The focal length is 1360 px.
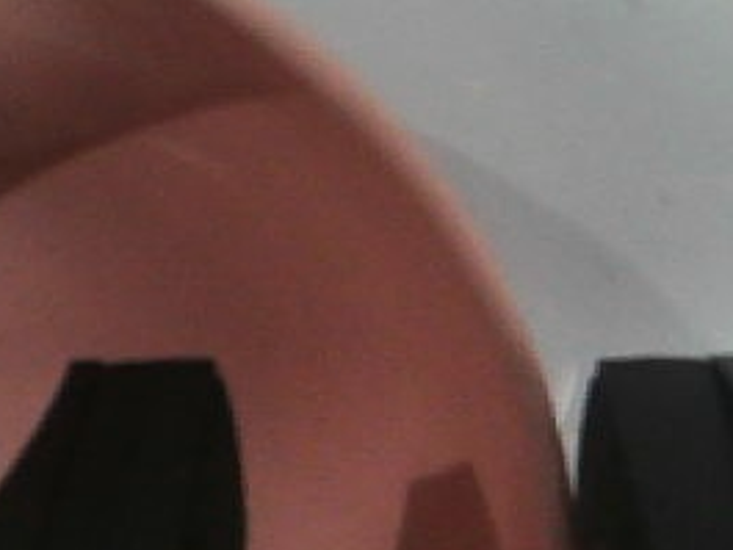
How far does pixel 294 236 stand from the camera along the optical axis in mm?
171

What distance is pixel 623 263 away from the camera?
185 millimetres

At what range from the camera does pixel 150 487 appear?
95mm

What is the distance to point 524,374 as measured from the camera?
16.2 centimetres

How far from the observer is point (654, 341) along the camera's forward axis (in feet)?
0.61

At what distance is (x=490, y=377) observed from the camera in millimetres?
160

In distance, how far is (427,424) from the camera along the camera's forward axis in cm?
16.4

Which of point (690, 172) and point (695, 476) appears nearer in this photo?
point (695, 476)

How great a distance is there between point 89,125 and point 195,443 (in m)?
0.08

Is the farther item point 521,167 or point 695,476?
point 521,167

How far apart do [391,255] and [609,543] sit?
6.8 centimetres

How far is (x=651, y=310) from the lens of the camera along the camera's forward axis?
0.612 ft

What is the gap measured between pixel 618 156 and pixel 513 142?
0.046 ft

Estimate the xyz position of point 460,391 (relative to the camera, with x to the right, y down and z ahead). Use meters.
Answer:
(0.011, 0.013, 0.161)

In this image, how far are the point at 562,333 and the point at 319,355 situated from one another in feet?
0.12

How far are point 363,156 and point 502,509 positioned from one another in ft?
0.15

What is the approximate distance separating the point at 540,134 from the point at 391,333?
3.6 centimetres

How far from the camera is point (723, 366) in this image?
109 mm

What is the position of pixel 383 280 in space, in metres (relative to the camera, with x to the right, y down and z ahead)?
(0.002, 0.001, 0.168)

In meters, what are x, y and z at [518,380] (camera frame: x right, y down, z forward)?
(0.018, 0.012, 0.160)
